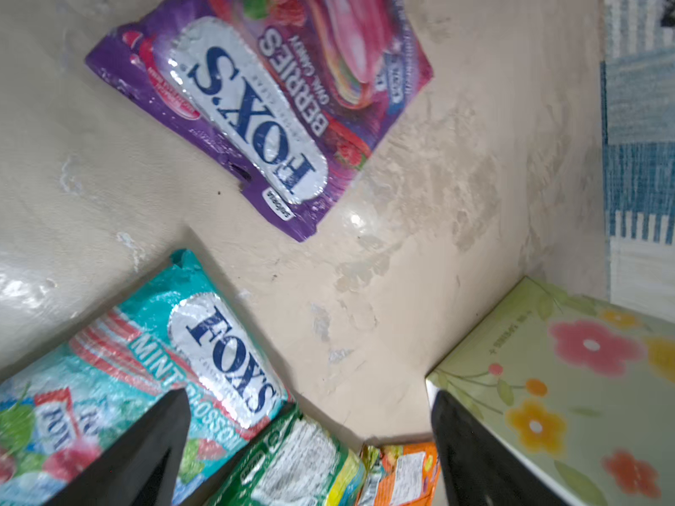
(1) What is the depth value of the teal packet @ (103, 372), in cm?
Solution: 12.8 centimetres
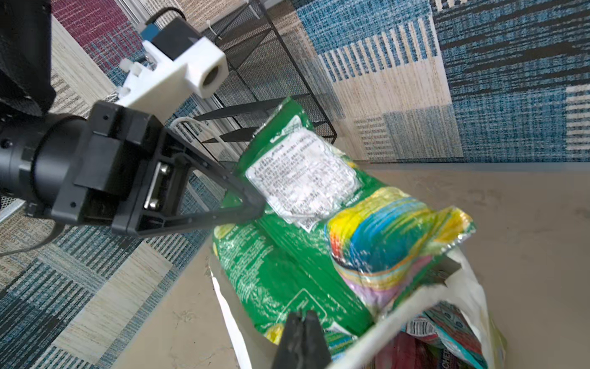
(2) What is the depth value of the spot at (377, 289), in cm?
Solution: 14.6 centimetres
